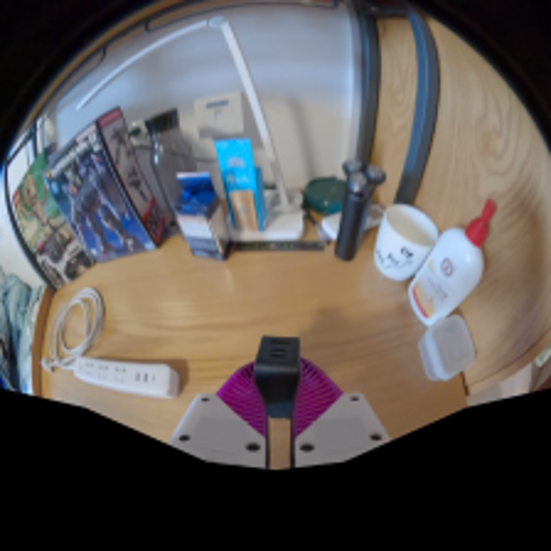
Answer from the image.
### Say the depth of point [116, 298]. (Unit: centimetres) Leave out the unit.
32.2

### which of point [195, 367] and point [121, 311] does the camera see from farther away
point [121, 311]

### What's the 3D distance point [195, 367] to point [116, 298] (centimetres)? Leave out the unit.
22.1

### How far is point [333, 232] located from point [212, 170] (centimetres)? Leave out the unit.
28.5

### Checking: how far is point [212, 170] from my camera right now (centimetres)? Leave out the unit.
41.3

### Point [421, 242] nearer to the lens than point [333, 232]? Yes or no?
Yes.

### Camera distance of point [412, 311] (centimetres)? Leave out the unit.
27.6

### How far is it from point [121, 311] over to point [421, 242] (centimetres)? Leave out the unit.
49.2

